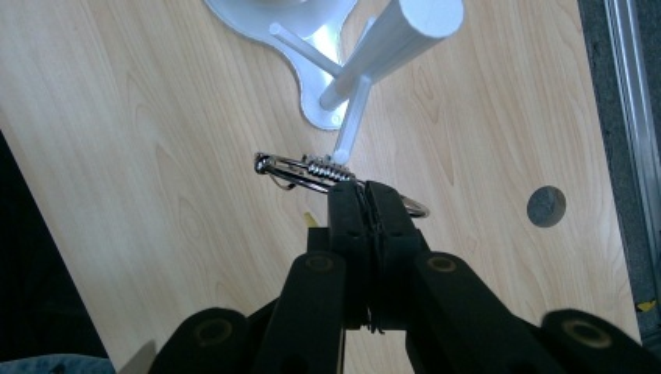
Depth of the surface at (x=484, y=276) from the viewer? 39.7 centimetres
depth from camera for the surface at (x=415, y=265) 7.0 centimetres
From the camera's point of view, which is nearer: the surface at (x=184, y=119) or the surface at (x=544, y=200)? the surface at (x=184, y=119)
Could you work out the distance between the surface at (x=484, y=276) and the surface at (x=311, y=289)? 39.1 centimetres
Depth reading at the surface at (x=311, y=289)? 6.4 centimetres
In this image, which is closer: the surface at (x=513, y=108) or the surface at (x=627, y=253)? the surface at (x=513, y=108)
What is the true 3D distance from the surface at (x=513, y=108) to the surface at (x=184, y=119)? 34.8 centimetres
